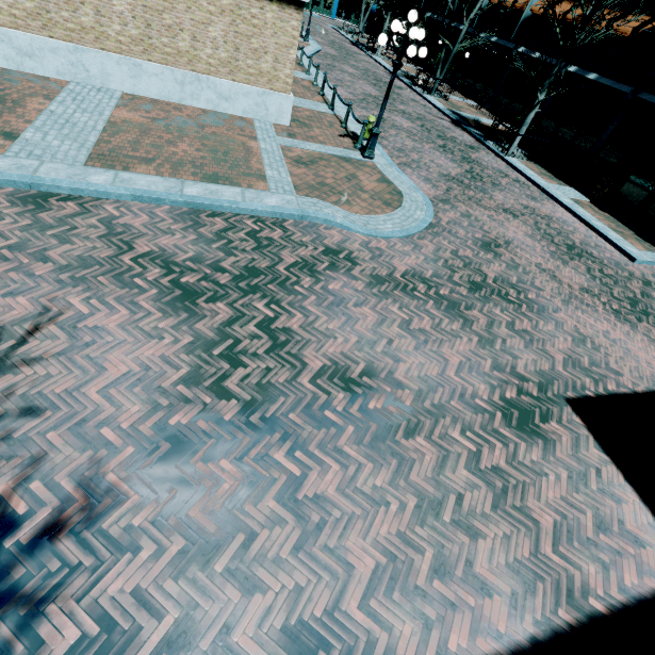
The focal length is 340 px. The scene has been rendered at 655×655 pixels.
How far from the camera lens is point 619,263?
11.0m

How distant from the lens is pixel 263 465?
3834 mm

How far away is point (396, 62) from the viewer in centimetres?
948

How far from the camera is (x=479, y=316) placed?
694cm

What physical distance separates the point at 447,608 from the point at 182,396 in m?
3.61

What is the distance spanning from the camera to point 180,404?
407 centimetres

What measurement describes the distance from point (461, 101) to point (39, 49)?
25.3m

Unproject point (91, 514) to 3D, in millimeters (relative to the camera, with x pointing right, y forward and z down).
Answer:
(-2190, 3134, 1733)

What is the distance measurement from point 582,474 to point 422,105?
2218cm

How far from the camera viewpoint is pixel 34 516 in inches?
119

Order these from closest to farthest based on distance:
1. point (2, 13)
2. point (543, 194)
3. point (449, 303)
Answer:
point (449, 303) → point (2, 13) → point (543, 194)

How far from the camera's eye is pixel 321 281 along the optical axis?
640 cm

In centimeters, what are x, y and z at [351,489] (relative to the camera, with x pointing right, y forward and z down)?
(28, 391, 186)

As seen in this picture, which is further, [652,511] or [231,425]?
[652,511]

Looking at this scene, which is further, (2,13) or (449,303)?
(2,13)

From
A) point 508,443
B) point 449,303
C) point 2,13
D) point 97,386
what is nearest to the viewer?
point 97,386

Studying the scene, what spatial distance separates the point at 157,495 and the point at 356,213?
24.2ft

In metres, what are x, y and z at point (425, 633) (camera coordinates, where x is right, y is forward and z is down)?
(0.91, 3.18, 2.85)

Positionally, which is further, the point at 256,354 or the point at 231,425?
the point at 256,354

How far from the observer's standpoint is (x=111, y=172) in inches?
270

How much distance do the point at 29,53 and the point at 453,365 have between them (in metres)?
13.1

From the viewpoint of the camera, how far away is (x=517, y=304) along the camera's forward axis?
25.1 feet

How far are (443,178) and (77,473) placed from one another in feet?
43.0
